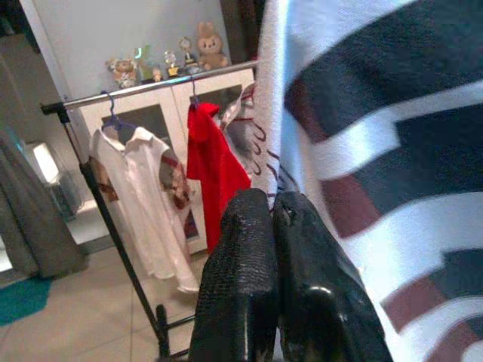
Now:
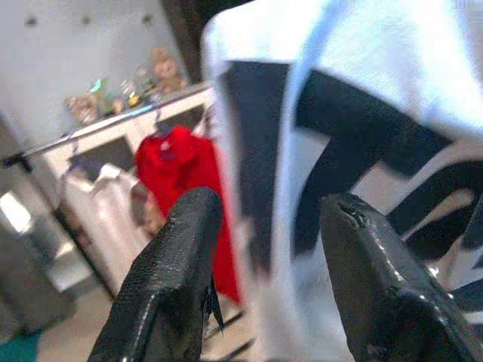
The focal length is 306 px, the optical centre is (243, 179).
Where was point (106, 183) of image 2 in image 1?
[138, 144]
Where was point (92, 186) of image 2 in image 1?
[124, 146]
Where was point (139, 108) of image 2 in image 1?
[179, 78]
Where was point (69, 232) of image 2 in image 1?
[96, 186]
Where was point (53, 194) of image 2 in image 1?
[84, 149]
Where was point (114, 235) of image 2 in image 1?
[138, 196]
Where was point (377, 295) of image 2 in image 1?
on the gripper
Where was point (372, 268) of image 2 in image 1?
on the gripper
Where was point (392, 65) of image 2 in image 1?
out of view
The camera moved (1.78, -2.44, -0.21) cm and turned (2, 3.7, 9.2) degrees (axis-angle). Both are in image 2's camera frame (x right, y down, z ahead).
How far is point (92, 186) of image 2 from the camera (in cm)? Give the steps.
In image 1: (124, 146)
Lens distortion: small
Corrected for the turn = (124, 146) rotated by (-2, -3.7, -9.2) degrees = (98, 177)
Shift in y = 177 - 186 = -9 px, too small to triangulate
Depth by eye ≈ 79.7 cm
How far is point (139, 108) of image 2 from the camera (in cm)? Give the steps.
In image 1: (179, 78)
Lens distortion: small
Corrected for the turn = (179, 78) rotated by (-2, -3.7, -9.2) degrees = (144, 101)
Shift in y = 101 - 108 = -7 px, too small to triangulate
Depth by eye ≈ 81.4 cm
